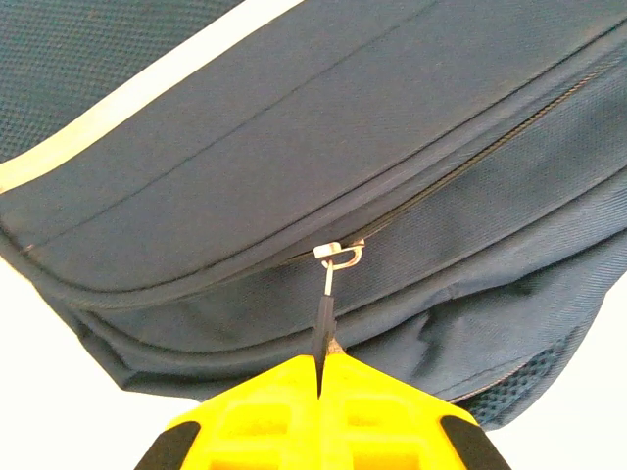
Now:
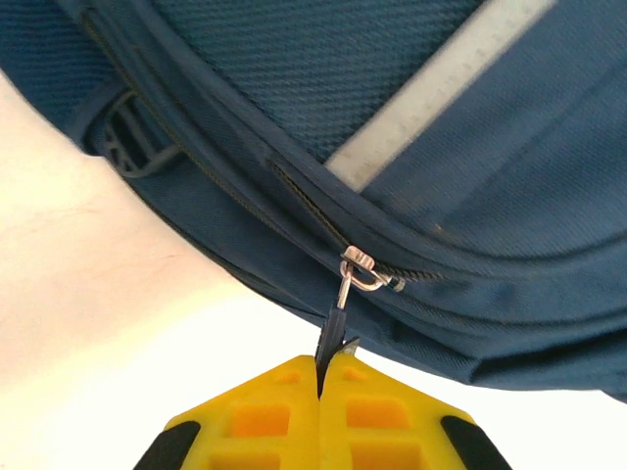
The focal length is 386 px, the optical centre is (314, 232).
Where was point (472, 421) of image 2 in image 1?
on the gripper
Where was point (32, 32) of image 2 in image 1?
out of view
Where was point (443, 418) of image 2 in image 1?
on the gripper
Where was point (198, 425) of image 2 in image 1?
on the gripper
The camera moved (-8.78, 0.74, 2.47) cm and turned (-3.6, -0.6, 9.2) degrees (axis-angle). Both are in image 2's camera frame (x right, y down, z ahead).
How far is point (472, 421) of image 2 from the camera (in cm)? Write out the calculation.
In image 1: it moves with the camera, so can't triangulate
Depth ≈ 6.3 cm
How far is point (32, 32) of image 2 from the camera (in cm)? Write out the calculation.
In image 1: out of view, so can't triangulate
Depth ≈ 15.6 cm
